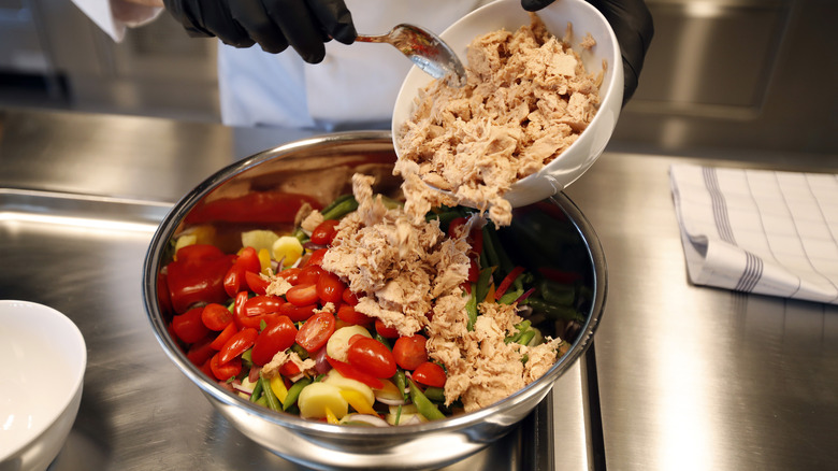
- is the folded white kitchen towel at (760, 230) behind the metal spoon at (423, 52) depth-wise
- Yes.
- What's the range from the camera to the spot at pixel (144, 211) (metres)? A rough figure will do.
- Estimated at 0.74 m.
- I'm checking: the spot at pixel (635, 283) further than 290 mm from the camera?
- Yes.
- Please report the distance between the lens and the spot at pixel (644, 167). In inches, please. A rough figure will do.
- Looks like 31 in.
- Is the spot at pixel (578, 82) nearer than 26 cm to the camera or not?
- No.
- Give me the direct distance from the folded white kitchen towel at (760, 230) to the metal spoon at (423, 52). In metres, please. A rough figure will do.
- Roughly 0.36 m in a straight line.
